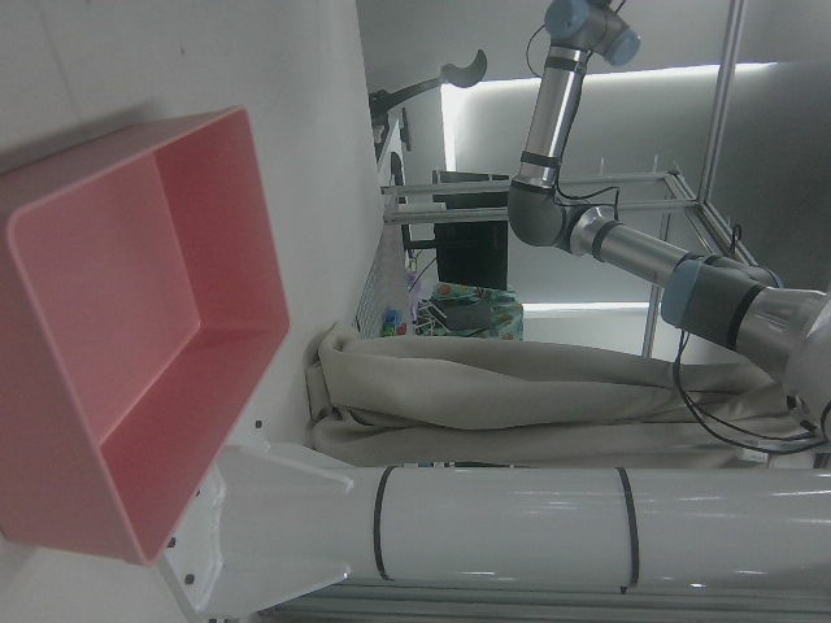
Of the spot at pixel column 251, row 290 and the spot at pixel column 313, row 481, the spot at pixel column 251, row 290 is lower.
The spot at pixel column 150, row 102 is 0.0 centimeters above the table.
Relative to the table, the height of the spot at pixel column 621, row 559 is 44.1 centimeters.
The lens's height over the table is 31.9 centimeters.
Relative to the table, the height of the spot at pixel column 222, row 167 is 6.6 centimeters.
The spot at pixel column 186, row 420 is 5.8 centimeters above the table.
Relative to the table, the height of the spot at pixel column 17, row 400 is 6.4 centimeters.
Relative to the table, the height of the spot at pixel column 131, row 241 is 0.0 centimeters.
